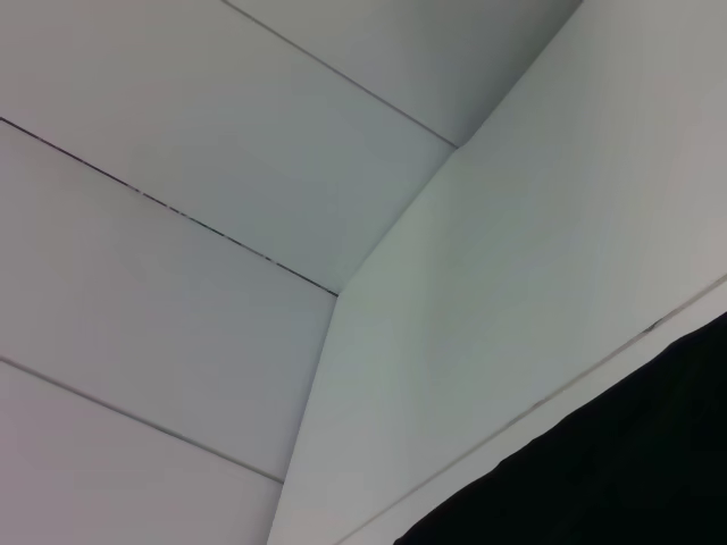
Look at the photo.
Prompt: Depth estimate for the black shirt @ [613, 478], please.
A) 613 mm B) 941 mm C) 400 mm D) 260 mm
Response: C) 400 mm

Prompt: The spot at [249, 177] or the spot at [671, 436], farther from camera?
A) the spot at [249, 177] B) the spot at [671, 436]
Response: A) the spot at [249, 177]

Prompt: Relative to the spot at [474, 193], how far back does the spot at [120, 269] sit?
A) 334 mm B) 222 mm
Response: B) 222 mm

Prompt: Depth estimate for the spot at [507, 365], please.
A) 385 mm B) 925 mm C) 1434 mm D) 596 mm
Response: D) 596 mm

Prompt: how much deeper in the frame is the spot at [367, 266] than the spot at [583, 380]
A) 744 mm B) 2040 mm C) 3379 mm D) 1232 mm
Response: A) 744 mm

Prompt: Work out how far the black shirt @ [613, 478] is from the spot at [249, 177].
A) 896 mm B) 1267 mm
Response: A) 896 mm

